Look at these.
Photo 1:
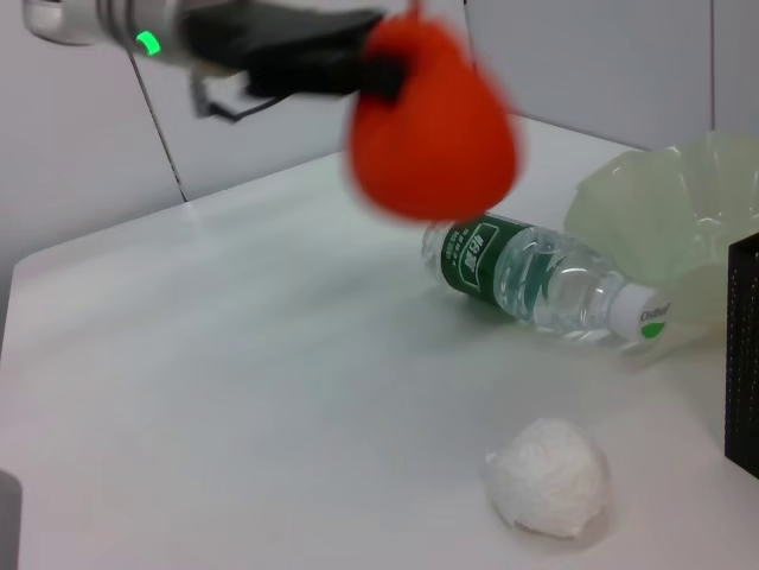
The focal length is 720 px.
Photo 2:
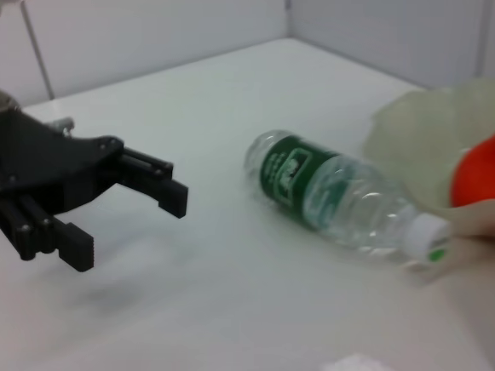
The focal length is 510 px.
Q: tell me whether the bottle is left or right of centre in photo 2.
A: right
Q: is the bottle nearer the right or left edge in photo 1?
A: right
